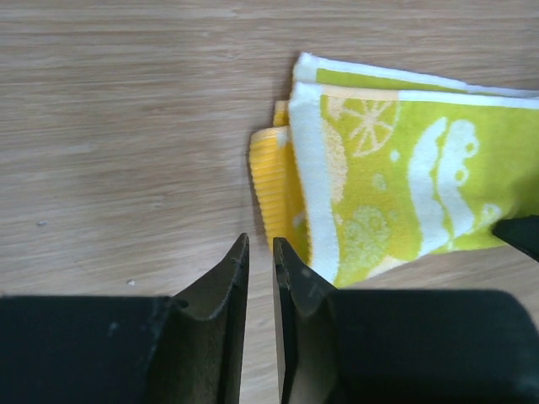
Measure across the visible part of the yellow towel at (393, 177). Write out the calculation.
True size ≈ 13.9 cm
Edge pixels: (378, 272), (411, 73)
Apparent size = √((411 − 378)² + (272 − 73)²) = 202 px
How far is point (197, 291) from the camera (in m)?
0.084
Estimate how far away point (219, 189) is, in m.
0.208
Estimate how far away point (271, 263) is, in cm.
22.9
